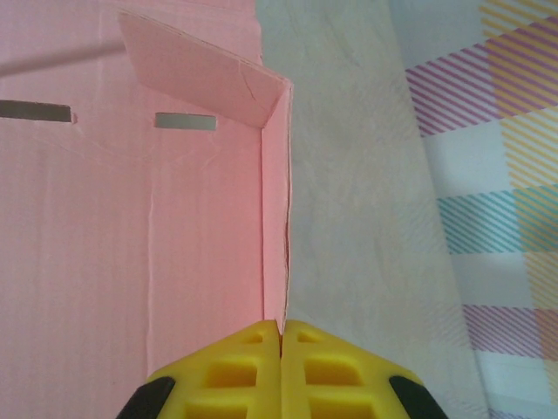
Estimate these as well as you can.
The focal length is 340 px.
Depth-wise, of the paper box at <131, 227> and the spot at <447, 18>, the nearer is the paper box at <131, 227>.
Comparing the spot at <361, 272> with the spot at <164, 72>, the nearer to the camera is the spot at <164, 72>.
Between the spot at <363, 103> and the spot at <312, 207>, the one more in the foreground is the spot at <312, 207>.
